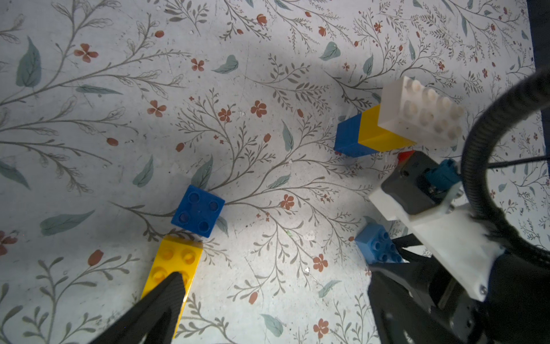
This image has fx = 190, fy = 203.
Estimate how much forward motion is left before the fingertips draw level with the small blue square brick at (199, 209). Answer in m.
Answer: Roughly 0.065 metres
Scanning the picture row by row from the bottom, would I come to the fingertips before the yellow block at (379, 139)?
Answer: Yes
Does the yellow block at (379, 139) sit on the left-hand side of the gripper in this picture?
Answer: No
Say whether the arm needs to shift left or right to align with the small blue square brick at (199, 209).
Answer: Left
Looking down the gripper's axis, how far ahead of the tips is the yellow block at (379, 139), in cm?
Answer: Roughly 11.0 centimetres
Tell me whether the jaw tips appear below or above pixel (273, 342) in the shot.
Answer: Above
